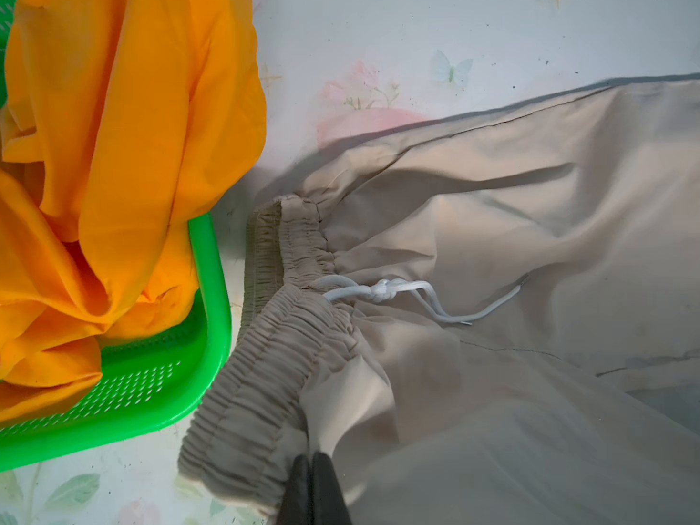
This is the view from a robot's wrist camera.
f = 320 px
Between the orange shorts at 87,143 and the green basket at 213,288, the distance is 10.8cm.
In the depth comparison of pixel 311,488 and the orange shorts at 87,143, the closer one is pixel 311,488.
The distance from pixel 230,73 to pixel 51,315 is 18.7cm.
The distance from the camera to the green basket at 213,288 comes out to 21.2cm.
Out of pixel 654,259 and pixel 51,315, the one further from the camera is pixel 654,259.
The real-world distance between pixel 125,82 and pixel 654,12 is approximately 55.5cm.
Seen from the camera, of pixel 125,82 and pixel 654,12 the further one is pixel 654,12.
